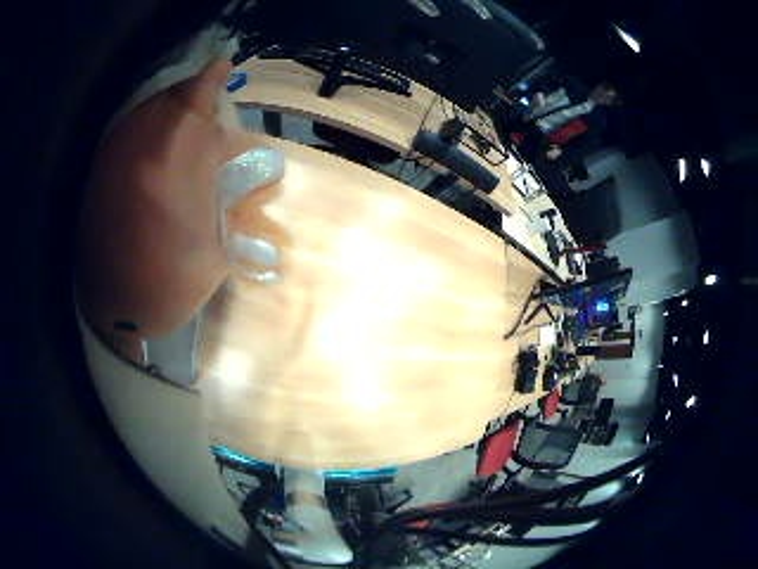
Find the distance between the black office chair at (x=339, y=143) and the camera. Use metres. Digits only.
0.731
